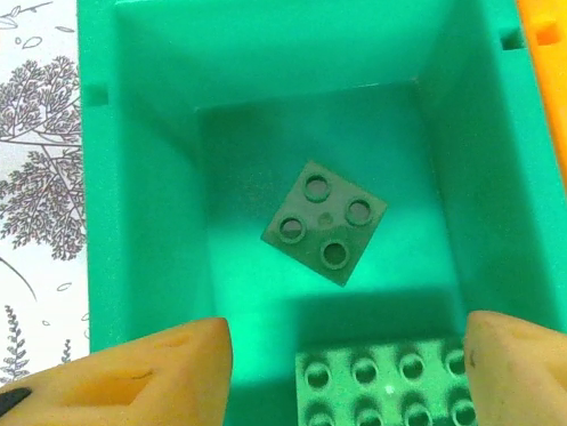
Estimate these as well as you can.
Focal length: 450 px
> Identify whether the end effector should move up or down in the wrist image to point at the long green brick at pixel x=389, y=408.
For the jaws to point directly at the long green brick at pixel x=389, y=408, the camera frame direction is down.
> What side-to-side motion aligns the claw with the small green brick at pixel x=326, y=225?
The lateral offset of the small green brick at pixel x=326, y=225 from the gripper fingertips is 6 mm to the left.
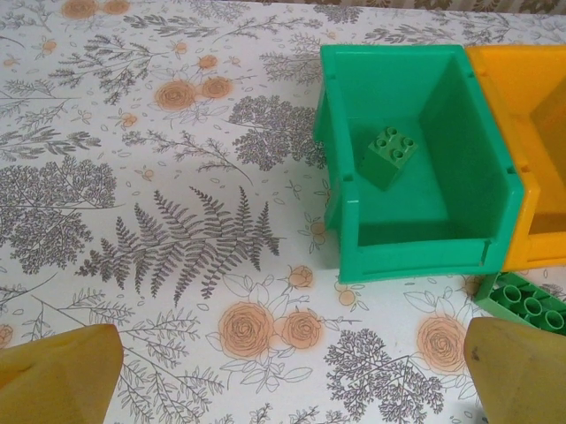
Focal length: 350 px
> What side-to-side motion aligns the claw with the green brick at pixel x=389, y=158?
The lateral offset of the green brick at pixel x=389, y=158 from the gripper fingertips is 80 mm to the right.
